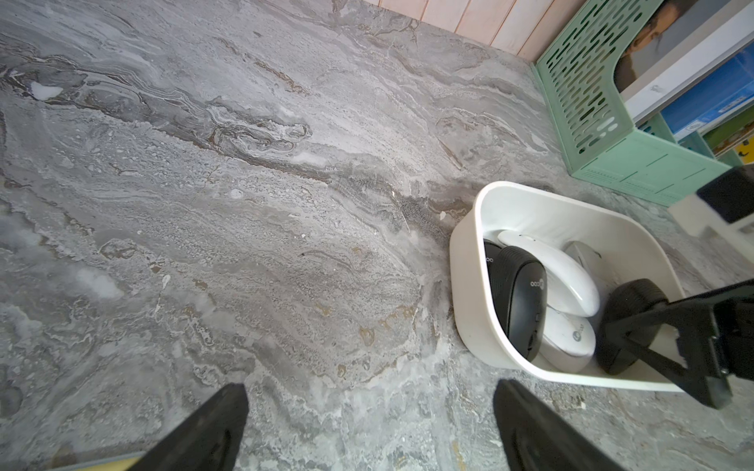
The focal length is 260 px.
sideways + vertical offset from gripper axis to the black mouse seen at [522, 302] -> 121 mm right; 48 mm down
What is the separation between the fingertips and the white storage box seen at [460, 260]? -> about 170 mm
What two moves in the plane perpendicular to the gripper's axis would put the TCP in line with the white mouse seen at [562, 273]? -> 178 mm right; 47 mm down
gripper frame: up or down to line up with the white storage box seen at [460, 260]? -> down
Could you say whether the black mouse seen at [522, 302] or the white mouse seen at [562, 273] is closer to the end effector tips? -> the black mouse
